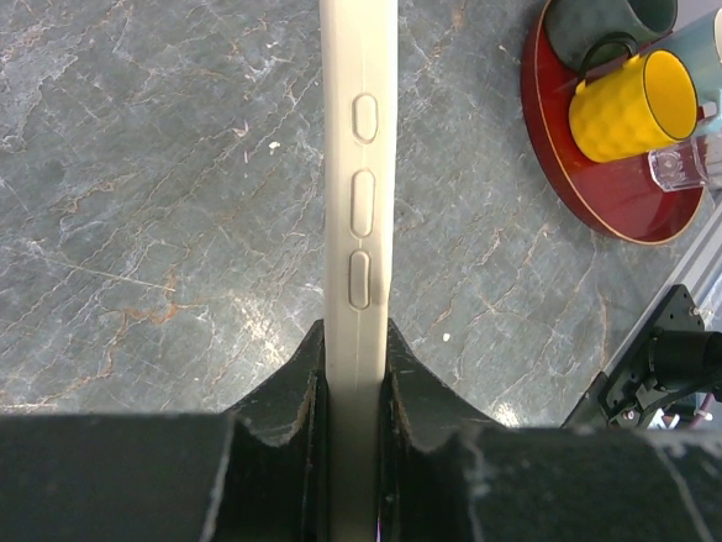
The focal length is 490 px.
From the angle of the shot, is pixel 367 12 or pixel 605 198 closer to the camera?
pixel 367 12

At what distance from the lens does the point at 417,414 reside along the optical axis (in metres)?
0.078

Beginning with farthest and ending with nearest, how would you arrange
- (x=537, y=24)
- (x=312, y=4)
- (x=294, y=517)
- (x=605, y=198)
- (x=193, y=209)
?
(x=605, y=198), (x=537, y=24), (x=312, y=4), (x=193, y=209), (x=294, y=517)

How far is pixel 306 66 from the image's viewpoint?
0.363 metres

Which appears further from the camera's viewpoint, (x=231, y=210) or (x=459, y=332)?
(x=459, y=332)

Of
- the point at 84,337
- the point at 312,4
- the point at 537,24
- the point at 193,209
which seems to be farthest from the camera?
the point at 537,24

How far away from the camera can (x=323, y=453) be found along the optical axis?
9.5 centimetres

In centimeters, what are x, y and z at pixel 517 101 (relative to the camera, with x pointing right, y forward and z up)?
(15.4, 47.1, 16.6)

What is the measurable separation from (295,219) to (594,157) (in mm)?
334

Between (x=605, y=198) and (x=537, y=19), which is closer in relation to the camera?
(x=537, y=19)

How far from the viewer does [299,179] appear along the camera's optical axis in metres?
0.352

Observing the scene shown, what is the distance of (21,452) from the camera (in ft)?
0.109

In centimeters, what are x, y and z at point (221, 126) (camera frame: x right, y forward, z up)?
(-9.5, 32.8, 9.8)

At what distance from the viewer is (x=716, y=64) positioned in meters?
0.445

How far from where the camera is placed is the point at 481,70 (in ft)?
1.482

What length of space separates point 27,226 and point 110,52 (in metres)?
0.119

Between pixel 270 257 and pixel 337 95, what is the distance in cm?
26.2

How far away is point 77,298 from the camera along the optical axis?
27.7 cm

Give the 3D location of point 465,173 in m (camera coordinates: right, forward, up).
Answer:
(0.093, 0.430, 0.087)

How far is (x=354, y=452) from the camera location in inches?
3.93

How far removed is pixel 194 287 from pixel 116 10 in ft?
0.597

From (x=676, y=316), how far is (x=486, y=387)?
28.7 cm

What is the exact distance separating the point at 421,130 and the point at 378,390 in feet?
1.138
